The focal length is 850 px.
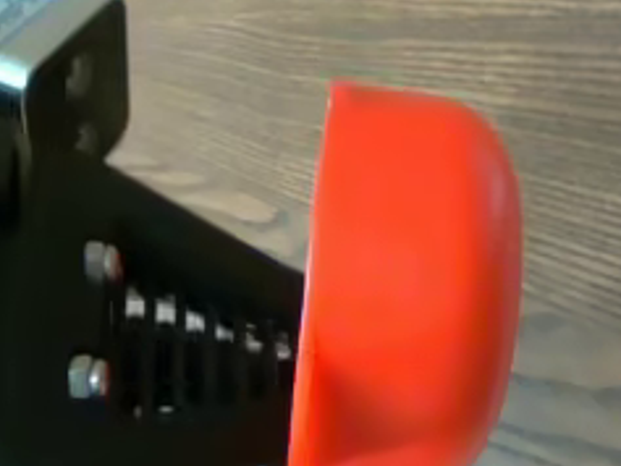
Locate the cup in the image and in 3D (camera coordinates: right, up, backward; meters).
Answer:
[404,312], at (0.011, -0.010, -0.104)

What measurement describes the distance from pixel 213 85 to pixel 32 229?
0.378 m

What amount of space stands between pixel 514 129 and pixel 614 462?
0.109 metres

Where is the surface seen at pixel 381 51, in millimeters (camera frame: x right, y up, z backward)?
(29, 75, -351)

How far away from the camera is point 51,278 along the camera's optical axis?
0.397 feet

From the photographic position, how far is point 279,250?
1.331 feet

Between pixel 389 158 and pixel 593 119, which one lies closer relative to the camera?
pixel 389 158

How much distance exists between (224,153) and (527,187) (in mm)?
230

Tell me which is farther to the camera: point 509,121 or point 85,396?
point 509,121

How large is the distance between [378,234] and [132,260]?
1.88 inches

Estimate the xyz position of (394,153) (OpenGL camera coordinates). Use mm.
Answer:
(11, 10, -111)

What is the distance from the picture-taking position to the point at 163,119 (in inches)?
21.77

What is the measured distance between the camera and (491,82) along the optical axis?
0.293m

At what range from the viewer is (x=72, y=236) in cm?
12.7

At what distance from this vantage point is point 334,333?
10.2cm

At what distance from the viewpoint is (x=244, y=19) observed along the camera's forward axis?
0.466m

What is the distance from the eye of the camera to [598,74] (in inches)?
9.95

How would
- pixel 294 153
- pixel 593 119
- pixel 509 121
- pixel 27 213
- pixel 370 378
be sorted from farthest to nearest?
pixel 294 153, pixel 509 121, pixel 593 119, pixel 27 213, pixel 370 378
